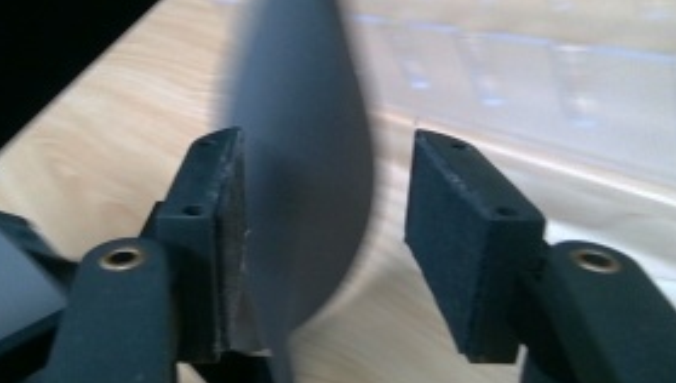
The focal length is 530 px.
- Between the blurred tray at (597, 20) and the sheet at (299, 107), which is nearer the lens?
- The sheet
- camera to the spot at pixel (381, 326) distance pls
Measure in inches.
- 9.1 in
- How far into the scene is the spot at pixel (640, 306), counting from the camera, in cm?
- 6.8 cm
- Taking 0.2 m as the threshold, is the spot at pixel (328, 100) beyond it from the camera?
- No
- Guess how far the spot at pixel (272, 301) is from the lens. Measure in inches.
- 6.7 in
